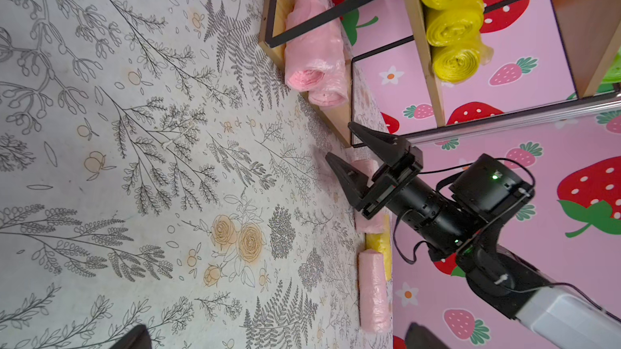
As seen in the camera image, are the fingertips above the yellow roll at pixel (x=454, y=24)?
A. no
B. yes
A. no
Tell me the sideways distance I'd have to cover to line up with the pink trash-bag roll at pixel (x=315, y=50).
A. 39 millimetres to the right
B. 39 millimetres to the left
A. 39 millimetres to the right
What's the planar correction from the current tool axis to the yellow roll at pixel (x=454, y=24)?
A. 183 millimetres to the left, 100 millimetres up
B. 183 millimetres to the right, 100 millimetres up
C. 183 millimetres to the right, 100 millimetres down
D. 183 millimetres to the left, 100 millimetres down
B. 183 millimetres to the right, 100 millimetres up
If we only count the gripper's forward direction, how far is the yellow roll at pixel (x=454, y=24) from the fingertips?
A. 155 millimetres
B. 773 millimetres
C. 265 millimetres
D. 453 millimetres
C. 265 millimetres
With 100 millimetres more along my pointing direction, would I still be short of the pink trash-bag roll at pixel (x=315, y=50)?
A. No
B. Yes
B. Yes
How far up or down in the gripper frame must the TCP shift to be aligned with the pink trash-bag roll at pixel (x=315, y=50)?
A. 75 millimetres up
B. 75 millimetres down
A. 75 millimetres up
